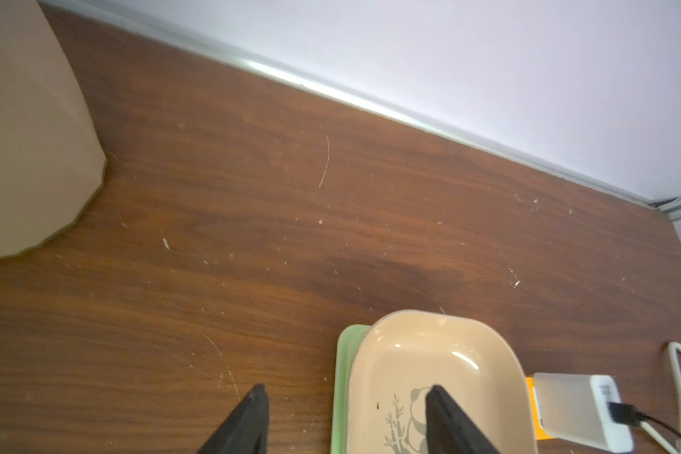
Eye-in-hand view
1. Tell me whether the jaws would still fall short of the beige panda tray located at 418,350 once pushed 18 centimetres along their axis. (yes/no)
No
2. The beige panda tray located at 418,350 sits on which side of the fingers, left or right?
Hmm, right.
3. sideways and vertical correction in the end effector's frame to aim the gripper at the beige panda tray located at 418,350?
You'd move 6.2 centimetres right and 8.2 centimetres down.
